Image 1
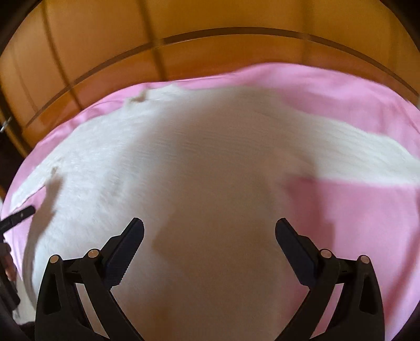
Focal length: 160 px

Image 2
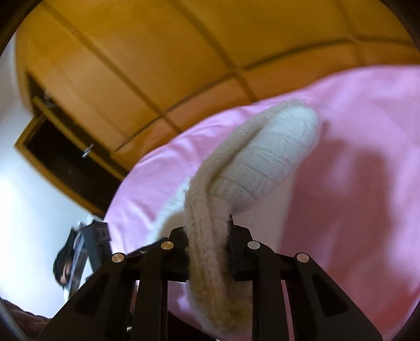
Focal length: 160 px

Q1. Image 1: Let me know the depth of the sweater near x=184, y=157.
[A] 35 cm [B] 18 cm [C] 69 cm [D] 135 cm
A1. B

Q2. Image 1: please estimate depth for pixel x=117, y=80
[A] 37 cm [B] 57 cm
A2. A

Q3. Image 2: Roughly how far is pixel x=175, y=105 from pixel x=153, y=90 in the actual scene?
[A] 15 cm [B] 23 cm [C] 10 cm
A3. C

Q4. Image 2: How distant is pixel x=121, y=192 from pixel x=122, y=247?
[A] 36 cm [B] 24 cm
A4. A

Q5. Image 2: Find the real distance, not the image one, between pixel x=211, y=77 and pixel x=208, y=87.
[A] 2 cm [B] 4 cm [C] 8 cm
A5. B

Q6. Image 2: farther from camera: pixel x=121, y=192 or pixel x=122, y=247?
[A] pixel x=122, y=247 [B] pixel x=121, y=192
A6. B

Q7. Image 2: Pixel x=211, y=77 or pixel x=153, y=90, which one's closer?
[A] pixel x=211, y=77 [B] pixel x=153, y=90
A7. A

